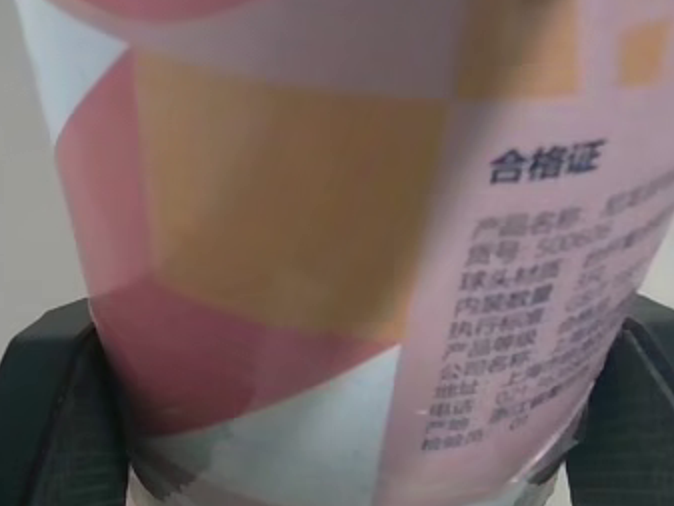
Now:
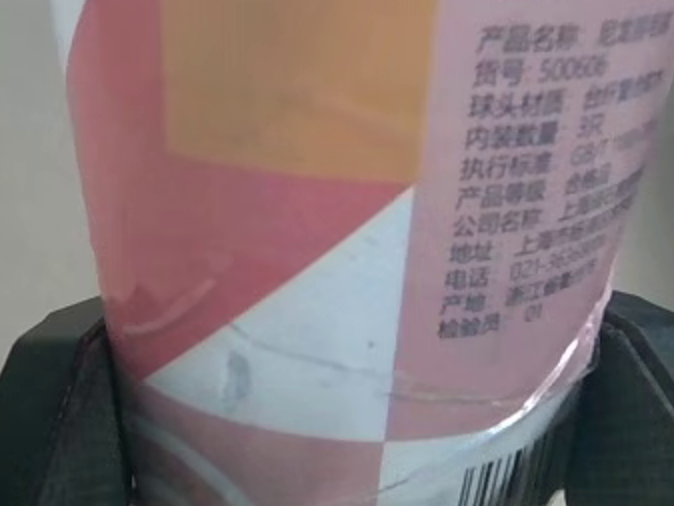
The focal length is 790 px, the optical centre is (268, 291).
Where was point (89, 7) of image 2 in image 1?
moved
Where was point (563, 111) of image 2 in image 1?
moved
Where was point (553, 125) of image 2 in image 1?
moved
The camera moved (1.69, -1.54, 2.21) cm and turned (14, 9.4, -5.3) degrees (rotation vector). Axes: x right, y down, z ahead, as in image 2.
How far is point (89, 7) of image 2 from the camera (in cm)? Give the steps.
Same point in image 1: it moved, so can't triangulate
Depth ≈ 6.1 cm
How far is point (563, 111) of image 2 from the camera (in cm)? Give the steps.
Same point in image 1: it moved, so can't triangulate
Depth ≈ 5.8 cm
